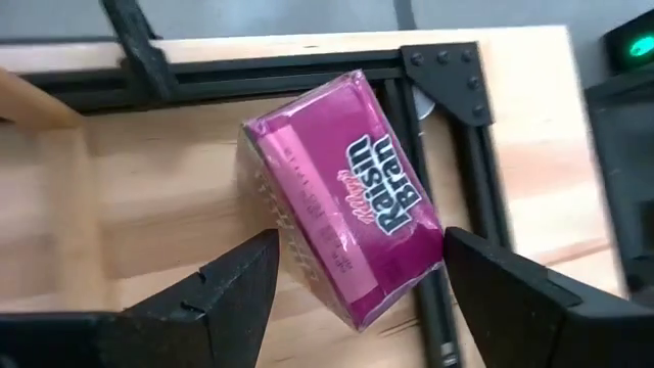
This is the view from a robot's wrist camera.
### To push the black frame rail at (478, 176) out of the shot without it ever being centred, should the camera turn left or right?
Left

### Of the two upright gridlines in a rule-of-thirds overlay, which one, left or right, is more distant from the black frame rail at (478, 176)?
Left

